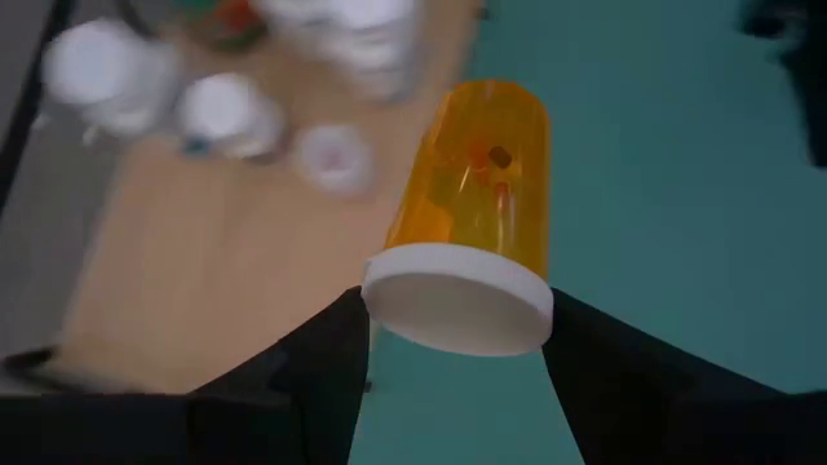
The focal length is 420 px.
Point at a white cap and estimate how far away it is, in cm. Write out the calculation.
Location: (452, 296)
Edge pixels: (363, 283), (552, 314)
Apparent size = √((552 − 363)² + (314 − 283)²) = 192 px
True size ≈ 4.1 cm
Depth = focal length × true size ÷ apparent size = 420 × 4.1 ÷ 192 = 9.0 cm
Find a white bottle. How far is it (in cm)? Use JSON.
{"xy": [110, 70], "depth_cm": 19.0}
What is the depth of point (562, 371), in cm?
9.1
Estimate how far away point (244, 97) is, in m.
0.20
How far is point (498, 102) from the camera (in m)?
0.11
